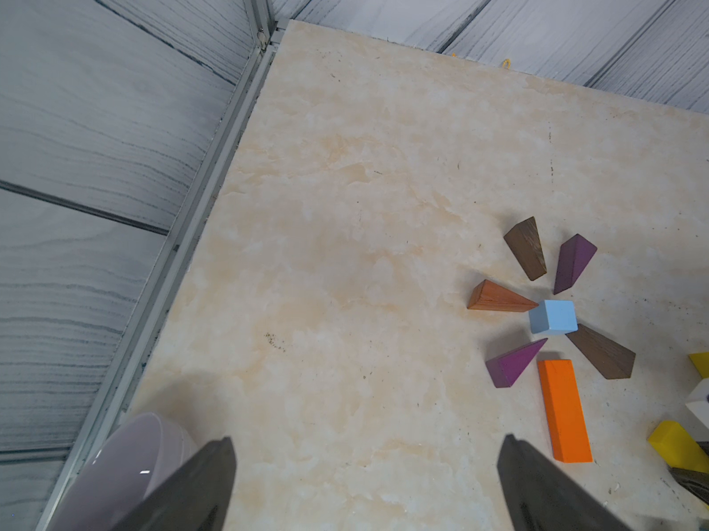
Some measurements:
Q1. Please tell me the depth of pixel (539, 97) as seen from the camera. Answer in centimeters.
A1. 43 centimeters

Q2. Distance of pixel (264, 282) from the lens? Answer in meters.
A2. 0.32 meters

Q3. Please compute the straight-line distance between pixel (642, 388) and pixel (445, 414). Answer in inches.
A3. 8 inches

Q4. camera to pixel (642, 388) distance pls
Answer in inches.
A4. 12 inches

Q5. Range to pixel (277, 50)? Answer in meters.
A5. 0.44 meters

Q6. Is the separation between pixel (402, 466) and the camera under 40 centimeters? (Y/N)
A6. Y

